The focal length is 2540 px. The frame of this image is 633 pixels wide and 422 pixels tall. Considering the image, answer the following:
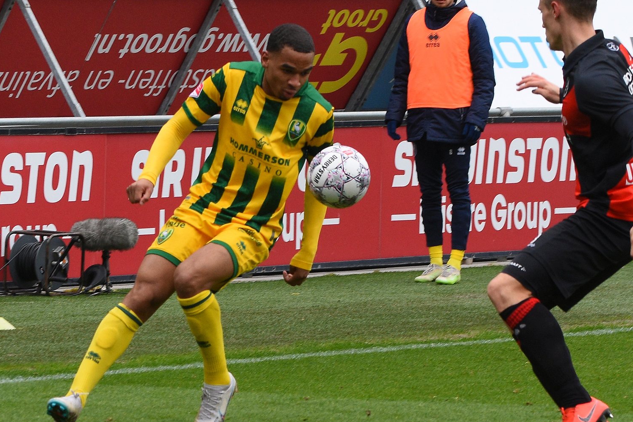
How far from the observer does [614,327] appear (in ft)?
54.9

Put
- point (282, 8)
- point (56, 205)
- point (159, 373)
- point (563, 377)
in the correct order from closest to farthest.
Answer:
1. point (563, 377)
2. point (159, 373)
3. point (56, 205)
4. point (282, 8)

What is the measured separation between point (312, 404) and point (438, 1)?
355 inches

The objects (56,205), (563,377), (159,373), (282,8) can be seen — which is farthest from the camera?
(282,8)

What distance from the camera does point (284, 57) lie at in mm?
10799

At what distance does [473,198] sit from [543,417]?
12.1 meters

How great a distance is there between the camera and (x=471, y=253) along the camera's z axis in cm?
2345

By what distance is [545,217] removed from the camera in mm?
24207

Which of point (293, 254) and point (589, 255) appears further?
point (293, 254)

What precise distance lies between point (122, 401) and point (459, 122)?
8800 mm

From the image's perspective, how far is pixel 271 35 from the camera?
11.0m

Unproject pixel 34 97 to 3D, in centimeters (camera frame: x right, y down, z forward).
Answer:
(-305, -122, 2750)

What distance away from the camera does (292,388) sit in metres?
12.8

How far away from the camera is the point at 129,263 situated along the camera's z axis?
20.6 m

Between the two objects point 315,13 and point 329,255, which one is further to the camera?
point 315,13

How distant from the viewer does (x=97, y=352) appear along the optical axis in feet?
33.7

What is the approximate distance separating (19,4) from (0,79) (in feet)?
8.69

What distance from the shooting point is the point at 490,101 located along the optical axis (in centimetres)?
2043

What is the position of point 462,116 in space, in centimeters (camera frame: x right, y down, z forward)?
(117, -76, 2042)

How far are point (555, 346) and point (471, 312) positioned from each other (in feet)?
28.1

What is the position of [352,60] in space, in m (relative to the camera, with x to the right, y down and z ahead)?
(0.43, -1.80, 30.36)

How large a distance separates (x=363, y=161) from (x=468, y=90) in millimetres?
8448

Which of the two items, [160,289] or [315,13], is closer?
[160,289]
